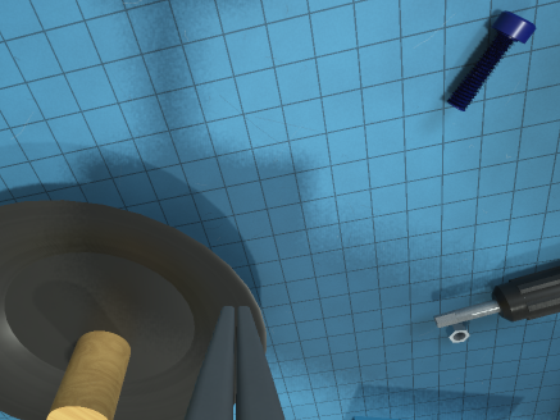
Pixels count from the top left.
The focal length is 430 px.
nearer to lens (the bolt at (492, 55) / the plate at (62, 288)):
bolt
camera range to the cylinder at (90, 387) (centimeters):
20.0
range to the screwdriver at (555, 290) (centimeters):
21.2
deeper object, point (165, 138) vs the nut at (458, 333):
nut at (458, 333)
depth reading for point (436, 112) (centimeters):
17.4
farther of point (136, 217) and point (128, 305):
point (128, 305)
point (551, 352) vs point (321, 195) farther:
point (551, 352)
